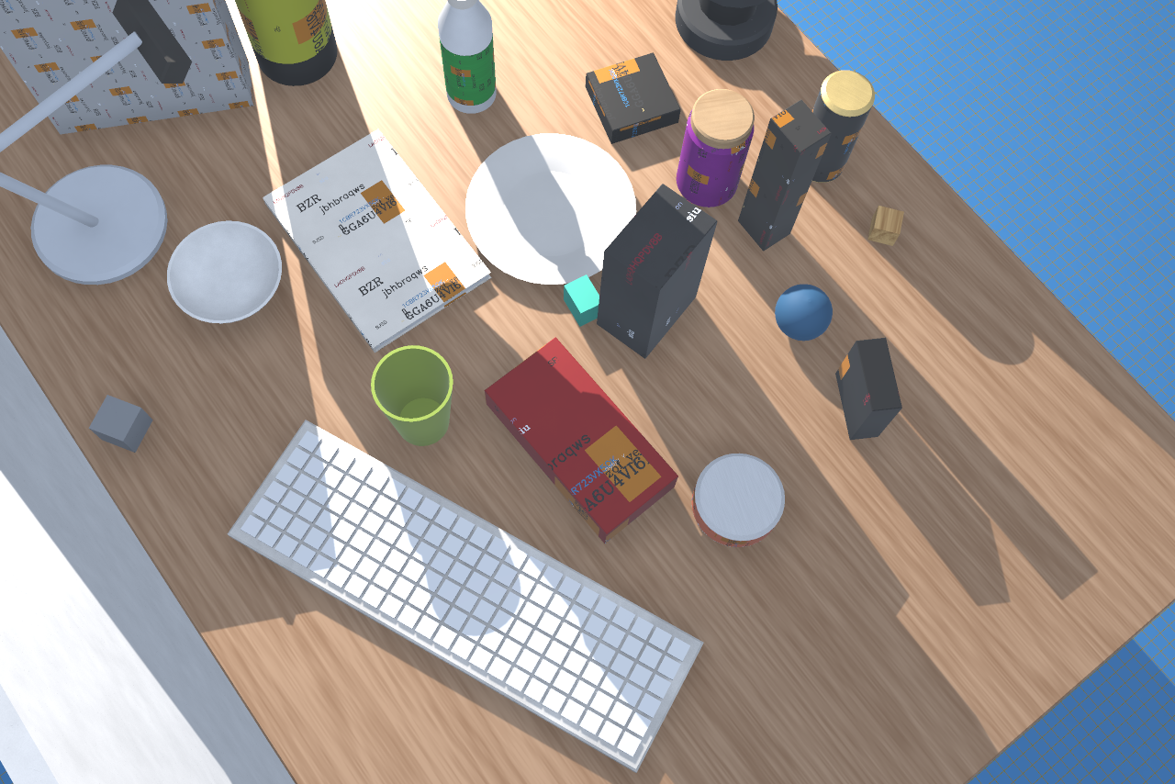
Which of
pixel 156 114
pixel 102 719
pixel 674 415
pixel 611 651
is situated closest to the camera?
pixel 102 719

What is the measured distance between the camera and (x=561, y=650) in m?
1.085

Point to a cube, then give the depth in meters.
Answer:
[886, 225], 1.236 meters

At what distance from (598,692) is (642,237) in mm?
409

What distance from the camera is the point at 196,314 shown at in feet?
3.878

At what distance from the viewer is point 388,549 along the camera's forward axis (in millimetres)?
1111

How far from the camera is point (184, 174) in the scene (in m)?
1.259

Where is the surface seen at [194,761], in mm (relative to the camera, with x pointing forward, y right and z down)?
(1025, -337, 316)

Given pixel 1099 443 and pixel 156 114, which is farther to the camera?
pixel 156 114

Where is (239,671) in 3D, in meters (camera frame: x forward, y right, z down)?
(1.085, -0.315, 0.253)

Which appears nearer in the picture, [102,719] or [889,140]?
[102,719]

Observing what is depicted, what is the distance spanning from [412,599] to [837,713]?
40.1 centimetres

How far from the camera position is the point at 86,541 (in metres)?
1.215

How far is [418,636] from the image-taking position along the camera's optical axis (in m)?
1.087

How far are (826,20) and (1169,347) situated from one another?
90.0 centimetres

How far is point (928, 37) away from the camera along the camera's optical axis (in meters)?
2.374

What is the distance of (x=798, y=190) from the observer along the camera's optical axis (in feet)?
3.789

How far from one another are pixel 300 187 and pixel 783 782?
0.754m
